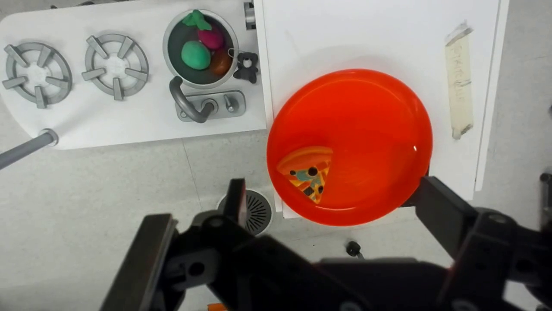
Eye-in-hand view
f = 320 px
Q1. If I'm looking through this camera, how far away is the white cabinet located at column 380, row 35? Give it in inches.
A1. 12.9

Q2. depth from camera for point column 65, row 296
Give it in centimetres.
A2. 146.0

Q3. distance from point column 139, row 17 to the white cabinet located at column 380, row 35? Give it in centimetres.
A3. 53.8

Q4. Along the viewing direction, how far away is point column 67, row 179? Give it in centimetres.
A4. 125.5

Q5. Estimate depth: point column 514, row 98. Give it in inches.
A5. 48.0

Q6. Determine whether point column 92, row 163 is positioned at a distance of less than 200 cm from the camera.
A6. Yes.

